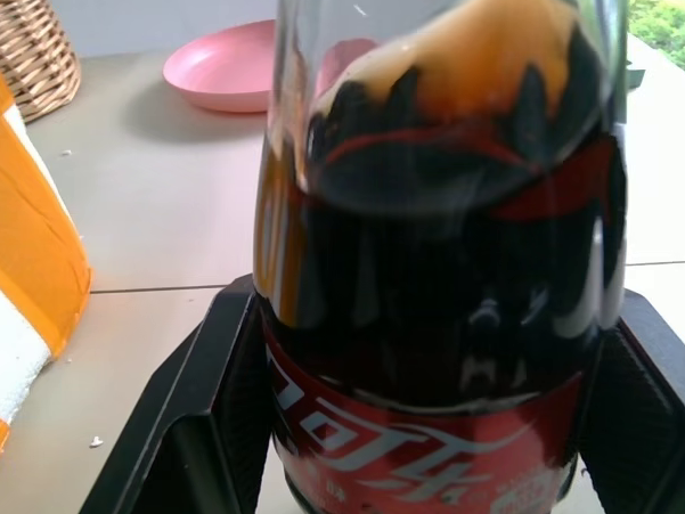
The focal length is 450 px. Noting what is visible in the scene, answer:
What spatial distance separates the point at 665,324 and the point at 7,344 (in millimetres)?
194

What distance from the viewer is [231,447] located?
60 millimetres

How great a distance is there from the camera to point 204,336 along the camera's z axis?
2.57 inches

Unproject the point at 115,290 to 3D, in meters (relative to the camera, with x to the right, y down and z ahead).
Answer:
(-0.101, 0.015, 0.198)

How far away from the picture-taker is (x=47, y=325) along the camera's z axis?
0.581ft

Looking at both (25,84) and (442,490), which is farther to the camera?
(25,84)

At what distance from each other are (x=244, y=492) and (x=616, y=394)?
55mm

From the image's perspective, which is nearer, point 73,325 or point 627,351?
point 627,351

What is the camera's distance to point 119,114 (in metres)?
0.348

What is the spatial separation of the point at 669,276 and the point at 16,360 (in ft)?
0.842

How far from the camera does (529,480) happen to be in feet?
0.205

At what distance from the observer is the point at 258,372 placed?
68 mm

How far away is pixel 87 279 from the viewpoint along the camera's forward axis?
203 mm

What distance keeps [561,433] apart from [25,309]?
18.4cm

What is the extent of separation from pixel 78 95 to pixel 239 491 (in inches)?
16.45

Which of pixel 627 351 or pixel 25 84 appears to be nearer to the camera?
pixel 627 351

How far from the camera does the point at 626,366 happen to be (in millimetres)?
63

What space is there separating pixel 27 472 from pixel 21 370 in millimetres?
40

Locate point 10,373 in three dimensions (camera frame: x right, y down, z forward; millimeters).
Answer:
(-120, 42, 161)

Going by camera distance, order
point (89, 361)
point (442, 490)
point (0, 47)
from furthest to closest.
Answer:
point (0, 47) → point (89, 361) → point (442, 490)

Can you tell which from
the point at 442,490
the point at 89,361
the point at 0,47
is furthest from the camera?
the point at 0,47

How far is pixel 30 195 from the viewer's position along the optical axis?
6.91 inches

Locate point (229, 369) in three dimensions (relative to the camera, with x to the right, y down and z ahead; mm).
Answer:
(-15, 15, 61)
